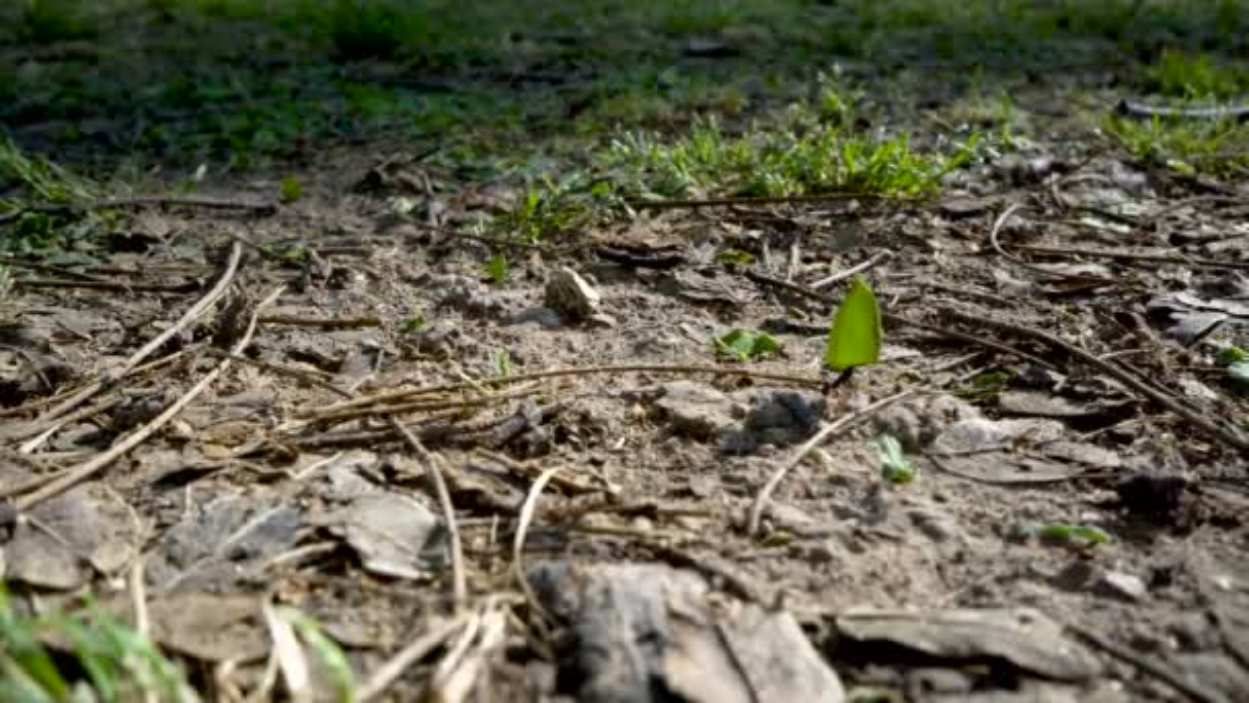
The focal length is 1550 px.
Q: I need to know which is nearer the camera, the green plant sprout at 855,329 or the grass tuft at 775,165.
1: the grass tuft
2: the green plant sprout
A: 2
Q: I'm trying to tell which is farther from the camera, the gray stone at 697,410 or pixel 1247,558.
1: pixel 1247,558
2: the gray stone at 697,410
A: 2
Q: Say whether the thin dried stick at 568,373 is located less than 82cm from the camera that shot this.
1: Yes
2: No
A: 1
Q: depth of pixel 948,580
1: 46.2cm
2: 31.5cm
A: 1
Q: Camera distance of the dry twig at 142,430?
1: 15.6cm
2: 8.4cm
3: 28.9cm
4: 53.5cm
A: 4
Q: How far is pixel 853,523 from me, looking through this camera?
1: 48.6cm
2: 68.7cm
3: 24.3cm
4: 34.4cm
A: 1
